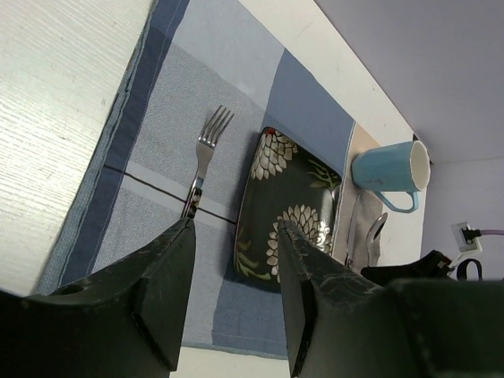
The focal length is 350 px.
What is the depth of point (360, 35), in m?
0.625
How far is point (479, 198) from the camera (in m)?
0.848
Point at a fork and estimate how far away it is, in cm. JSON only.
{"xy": [212, 131], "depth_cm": 41.3}
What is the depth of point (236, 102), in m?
0.441
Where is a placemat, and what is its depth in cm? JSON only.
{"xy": [204, 55], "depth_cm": 41.0}
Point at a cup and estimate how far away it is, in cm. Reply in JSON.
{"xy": [397, 167], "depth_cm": 55.6}
